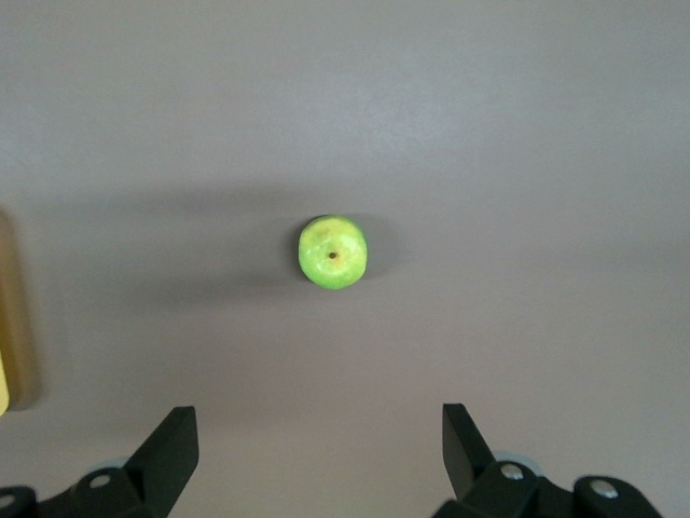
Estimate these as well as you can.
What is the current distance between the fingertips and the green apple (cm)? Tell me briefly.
Estimated at 27.8 cm.
